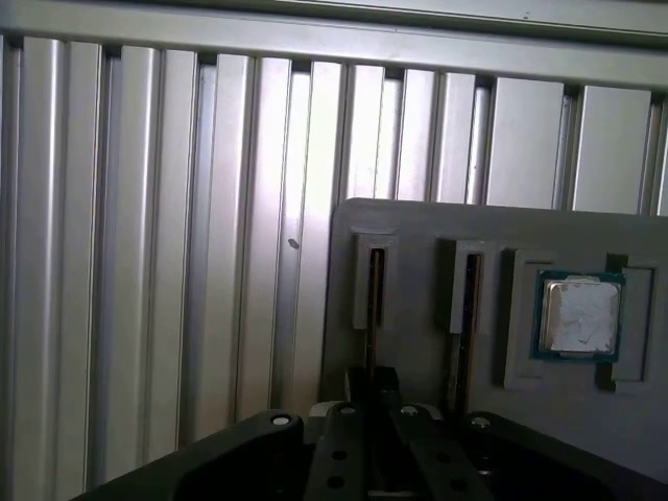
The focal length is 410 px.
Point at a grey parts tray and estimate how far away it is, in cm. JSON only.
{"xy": [606, 407], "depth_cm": 18.0}
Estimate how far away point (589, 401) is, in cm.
17.9
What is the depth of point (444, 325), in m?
0.170
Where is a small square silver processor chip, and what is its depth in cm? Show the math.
Pixel: (580, 305)
Edge pixels: (577, 356), (583, 276)
Span in pixels = √((583 - 577)² + (356 - 276)²) = 80 px
True span ≈ 3.3 cm
Depth = focal length · true span / span in pixels = 410 · 3.3 / 80 = 16.9 cm
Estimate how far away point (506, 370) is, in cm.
16.9
